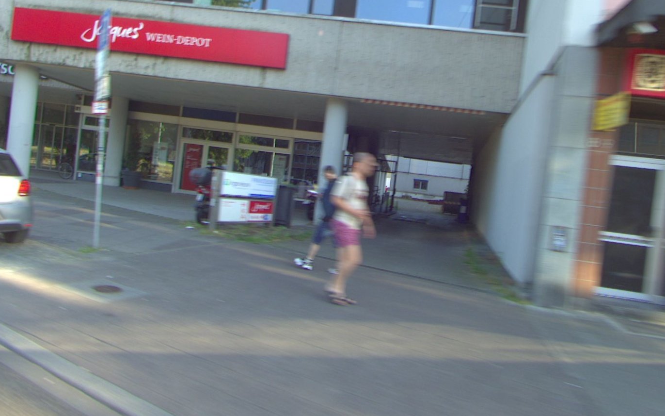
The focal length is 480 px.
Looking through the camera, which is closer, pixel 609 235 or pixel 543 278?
pixel 543 278

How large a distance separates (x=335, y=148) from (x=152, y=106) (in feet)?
33.5

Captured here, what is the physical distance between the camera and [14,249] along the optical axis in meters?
7.41

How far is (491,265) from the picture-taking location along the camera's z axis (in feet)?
31.4

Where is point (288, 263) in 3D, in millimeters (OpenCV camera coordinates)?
(-733, 885, 8072)

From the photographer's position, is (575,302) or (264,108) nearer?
(575,302)

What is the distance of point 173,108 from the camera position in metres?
19.8

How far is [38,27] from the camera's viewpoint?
13.7 metres

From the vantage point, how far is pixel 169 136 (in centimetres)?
2394

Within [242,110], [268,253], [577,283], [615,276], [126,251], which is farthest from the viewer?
[242,110]

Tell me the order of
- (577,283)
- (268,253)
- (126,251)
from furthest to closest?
1. (268,253)
2. (126,251)
3. (577,283)

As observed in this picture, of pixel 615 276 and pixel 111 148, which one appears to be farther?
pixel 111 148

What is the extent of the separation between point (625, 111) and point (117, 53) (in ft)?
41.8

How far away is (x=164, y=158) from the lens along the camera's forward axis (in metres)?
20.0

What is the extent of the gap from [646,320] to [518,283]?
5.71ft

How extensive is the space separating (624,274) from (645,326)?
1146 mm

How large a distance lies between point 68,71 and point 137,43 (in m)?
2.61

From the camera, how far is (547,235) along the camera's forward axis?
6.69 m

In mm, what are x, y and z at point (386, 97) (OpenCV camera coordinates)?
(1438, -2809, 12542)

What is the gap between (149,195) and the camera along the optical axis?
1780 cm

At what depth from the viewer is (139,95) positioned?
1758 cm

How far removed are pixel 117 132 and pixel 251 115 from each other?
17.4ft

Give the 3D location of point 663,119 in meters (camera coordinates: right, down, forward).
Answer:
(5.00, -1.28, 6.95)
